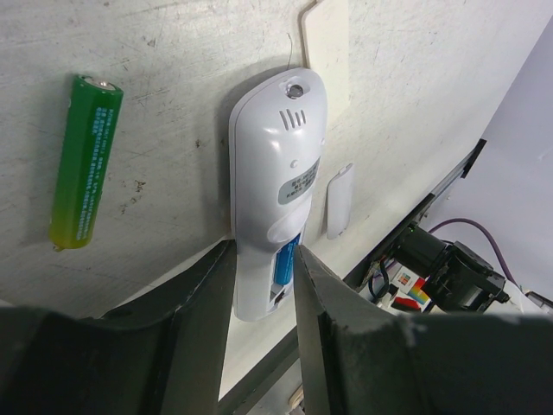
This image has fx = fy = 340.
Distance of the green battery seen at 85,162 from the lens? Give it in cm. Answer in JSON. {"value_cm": 7.8}
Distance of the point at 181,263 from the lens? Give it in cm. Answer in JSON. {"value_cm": 14.4}
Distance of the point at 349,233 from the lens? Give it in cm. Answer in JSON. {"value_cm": 31.8}
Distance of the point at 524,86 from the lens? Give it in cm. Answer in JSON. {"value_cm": 56.5}
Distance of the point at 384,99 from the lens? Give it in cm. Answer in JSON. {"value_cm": 20.7}
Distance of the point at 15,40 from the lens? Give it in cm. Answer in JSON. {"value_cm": 6.4}
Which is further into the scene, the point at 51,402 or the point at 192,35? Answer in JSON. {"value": "point at 192,35"}
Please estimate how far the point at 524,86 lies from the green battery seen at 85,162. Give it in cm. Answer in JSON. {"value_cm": 70.1}
